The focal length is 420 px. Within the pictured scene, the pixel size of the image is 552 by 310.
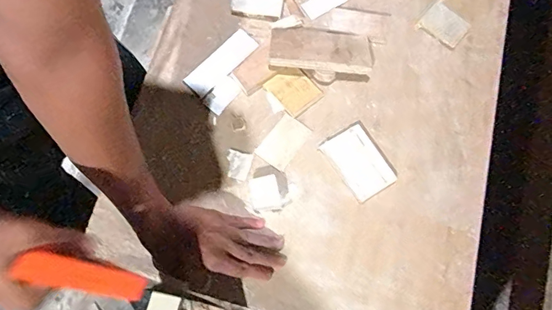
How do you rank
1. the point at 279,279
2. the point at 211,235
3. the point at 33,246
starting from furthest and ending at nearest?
the point at 279,279 → the point at 211,235 → the point at 33,246

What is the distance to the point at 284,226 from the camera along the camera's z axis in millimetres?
581

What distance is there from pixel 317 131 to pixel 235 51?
17.9 cm

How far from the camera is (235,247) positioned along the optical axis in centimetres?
53.3

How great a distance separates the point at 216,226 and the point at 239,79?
229 millimetres

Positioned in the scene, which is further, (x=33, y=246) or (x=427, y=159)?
(x=427, y=159)

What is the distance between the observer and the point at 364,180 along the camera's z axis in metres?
0.59

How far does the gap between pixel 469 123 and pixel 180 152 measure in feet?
1.40

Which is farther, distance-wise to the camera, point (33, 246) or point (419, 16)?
point (419, 16)

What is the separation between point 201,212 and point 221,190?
0.07 meters

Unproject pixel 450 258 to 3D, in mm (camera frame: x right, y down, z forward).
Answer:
(234, 139, 566)

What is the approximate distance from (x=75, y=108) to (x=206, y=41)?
342mm

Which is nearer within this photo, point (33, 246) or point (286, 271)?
point (33, 246)

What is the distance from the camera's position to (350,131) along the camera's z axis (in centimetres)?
61.1

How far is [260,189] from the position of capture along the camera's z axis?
572 mm

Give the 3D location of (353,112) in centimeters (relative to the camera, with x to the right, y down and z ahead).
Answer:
(11.5, -6.4, 62.9)

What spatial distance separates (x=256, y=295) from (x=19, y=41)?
406 millimetres

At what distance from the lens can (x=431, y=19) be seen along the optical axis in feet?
2.20

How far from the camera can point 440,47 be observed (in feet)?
2.15

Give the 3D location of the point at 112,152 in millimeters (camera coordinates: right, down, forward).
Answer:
(-153, -2, 394)

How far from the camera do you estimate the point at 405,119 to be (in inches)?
24.61

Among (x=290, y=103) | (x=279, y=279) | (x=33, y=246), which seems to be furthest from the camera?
(x=290, y=103)

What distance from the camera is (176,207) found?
0.52 meters
